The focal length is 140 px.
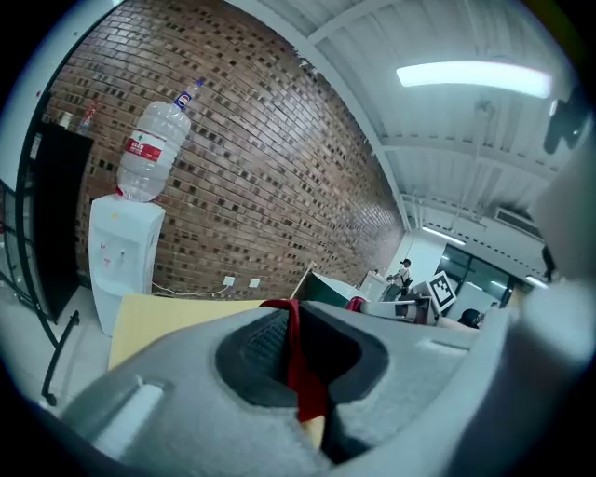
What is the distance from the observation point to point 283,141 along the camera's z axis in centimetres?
98.6

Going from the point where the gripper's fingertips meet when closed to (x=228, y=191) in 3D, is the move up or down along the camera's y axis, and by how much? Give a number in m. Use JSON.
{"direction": "up", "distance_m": 0.357}

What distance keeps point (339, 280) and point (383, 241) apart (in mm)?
1582

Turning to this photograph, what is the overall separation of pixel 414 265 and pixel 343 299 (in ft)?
12.678

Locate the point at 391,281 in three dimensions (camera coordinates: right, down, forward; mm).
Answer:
(2195, 1101, 2860)

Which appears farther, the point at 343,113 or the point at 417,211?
the point at 417,211

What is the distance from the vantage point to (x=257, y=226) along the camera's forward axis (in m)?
1.127

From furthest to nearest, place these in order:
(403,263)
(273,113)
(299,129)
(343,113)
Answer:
(403,263), (343,113), (299,129), (273,113)

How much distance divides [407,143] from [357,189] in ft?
3.579

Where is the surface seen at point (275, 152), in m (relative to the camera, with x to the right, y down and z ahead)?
(-0.173, -0.634, 0.985)

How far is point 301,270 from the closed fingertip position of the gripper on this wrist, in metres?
1.556

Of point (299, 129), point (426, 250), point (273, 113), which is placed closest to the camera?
point (273, 113)

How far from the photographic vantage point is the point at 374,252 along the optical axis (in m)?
2.863

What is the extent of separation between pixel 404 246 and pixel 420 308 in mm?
5047

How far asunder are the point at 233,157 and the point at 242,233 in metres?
0.560

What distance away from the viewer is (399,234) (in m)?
3.702

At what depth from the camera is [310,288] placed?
5.328 feet

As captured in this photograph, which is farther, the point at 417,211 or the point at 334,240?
the point at 417,211

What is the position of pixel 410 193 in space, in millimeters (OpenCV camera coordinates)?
(2649, -982, 2740)

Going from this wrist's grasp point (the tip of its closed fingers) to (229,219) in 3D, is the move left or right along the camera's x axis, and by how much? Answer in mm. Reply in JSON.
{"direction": "left", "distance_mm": 509}

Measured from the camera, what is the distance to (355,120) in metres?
1.308

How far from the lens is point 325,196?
56.68 inches

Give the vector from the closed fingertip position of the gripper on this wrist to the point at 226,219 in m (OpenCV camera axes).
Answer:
(-0.525, -0.167, 0.852)

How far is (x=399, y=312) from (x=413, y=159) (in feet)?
9.274

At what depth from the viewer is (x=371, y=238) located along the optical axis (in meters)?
2.491

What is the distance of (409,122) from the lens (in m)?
1.273

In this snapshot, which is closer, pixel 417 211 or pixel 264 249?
pixel 264 249
